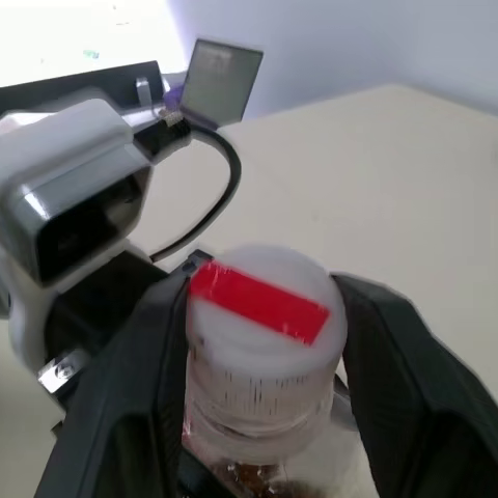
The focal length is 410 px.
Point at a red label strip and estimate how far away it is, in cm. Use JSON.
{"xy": [292, 315], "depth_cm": 8.4}
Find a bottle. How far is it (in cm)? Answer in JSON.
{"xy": [261, 425], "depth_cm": 9.3}
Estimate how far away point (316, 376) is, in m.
0.084
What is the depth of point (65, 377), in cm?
12.4
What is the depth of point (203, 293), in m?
0.089
